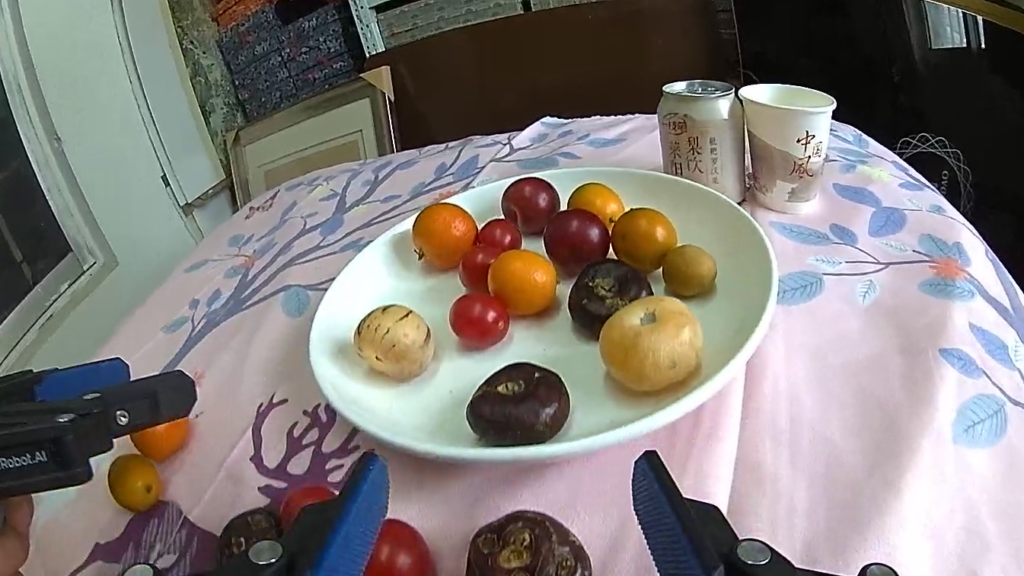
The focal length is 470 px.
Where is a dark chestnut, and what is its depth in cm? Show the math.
Location: (604, 286)
Edges: (571, 317), (634, 268)
Size in pixels = √((634 - 571)² + (317 - 268)²) = 80 px
Actual size ≈ 4.1 cm
Distance from the camera = focal length × actual size / size in pixels = 470 × 4.1 / 80 = 24.1 cm
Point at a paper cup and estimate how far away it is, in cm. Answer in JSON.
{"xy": [786, 118], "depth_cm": 23.8}
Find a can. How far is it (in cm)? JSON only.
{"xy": [697, 111], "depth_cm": 26.8}
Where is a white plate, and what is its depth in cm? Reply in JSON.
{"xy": [422, 417], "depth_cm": 21.3}
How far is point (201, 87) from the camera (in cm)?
112.6
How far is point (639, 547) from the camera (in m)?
0.152
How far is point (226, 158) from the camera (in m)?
1.295
